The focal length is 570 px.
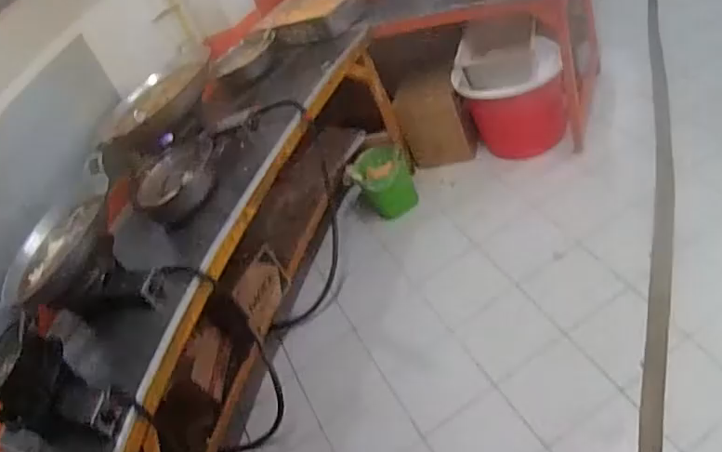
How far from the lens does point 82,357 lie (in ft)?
4.889

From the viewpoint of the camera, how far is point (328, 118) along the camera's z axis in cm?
312.1

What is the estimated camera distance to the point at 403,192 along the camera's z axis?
8.849ft

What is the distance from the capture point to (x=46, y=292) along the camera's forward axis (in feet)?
5.717

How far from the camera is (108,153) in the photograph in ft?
6.909

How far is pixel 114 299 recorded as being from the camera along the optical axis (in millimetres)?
1659

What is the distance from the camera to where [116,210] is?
191.1cm

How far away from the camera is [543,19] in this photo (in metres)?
2.280
